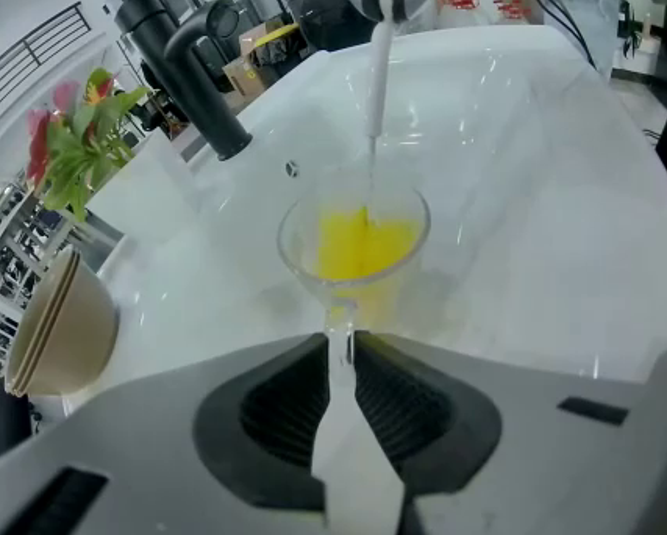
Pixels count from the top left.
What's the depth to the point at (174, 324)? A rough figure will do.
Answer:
0.13 meters
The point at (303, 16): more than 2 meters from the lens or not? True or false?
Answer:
false
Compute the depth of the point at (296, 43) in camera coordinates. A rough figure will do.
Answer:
1.38 meters
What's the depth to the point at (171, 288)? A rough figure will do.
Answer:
0.15 meters
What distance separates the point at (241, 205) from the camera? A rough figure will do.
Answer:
0.17 meters
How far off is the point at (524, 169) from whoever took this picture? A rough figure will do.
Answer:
0.09 meters
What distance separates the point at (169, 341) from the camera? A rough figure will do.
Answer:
0.12 meters
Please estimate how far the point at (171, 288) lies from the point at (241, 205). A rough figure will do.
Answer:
0.08 meters
